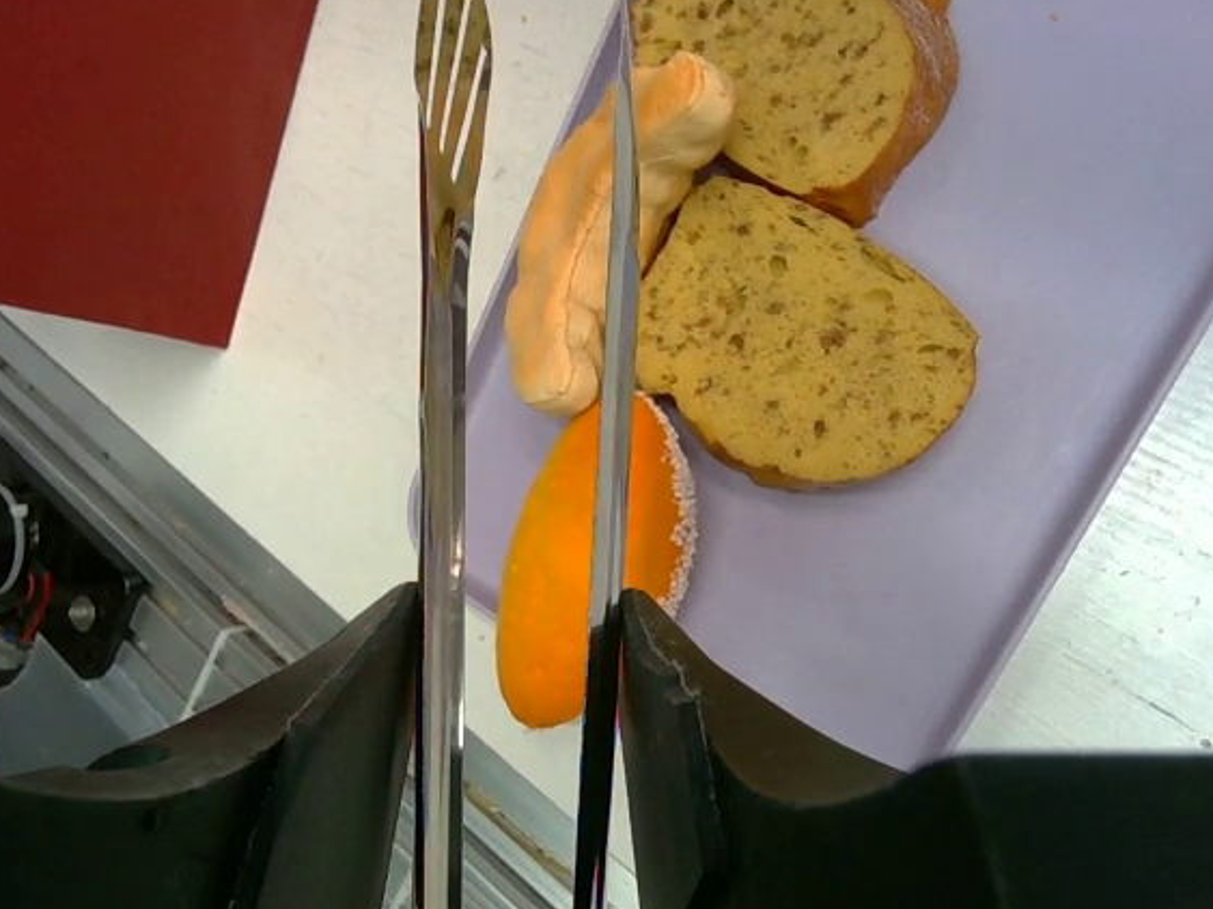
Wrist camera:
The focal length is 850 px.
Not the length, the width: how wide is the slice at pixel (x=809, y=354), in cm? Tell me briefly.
10.8 centimeters wide.
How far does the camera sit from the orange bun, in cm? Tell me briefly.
Close to 27.9 centimeters.
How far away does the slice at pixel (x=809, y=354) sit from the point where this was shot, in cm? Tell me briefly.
Looks like 26.7 centimeters.
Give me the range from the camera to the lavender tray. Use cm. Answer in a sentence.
I'd estimate 25.5 centimeters.
